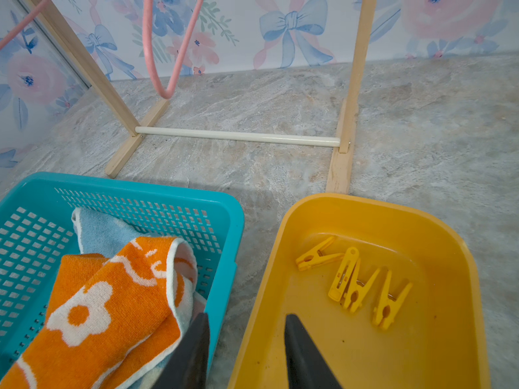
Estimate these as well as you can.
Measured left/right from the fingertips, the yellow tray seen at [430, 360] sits 16.0 centimetres to the right.
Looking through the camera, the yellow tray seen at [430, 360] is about 20.0 centimetres away.
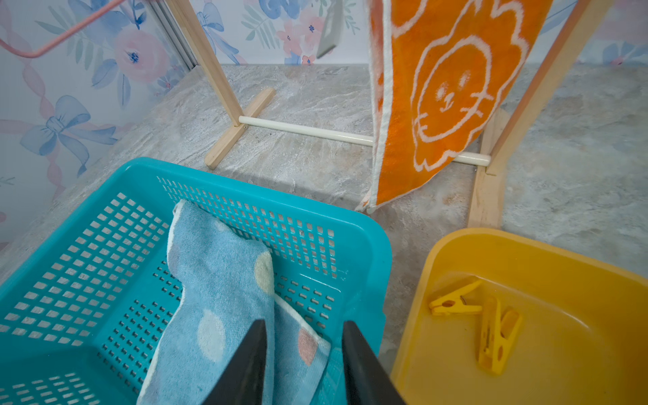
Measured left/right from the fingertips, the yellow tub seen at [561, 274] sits 20.6 centimetres to the right.
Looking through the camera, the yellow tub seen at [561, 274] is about 18.7 centimetres away.
